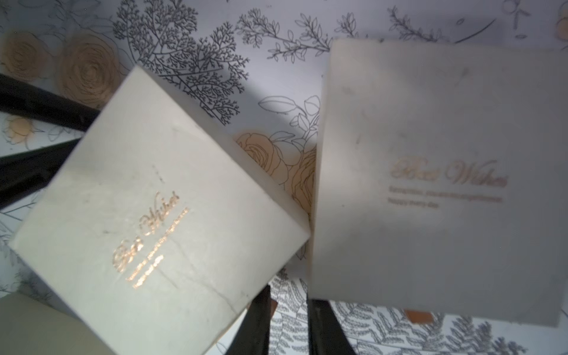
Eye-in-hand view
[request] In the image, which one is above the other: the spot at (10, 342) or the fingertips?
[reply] the fingertips
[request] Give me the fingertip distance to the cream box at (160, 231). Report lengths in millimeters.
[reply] 62
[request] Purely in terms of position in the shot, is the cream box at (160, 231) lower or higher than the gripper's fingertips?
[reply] higher
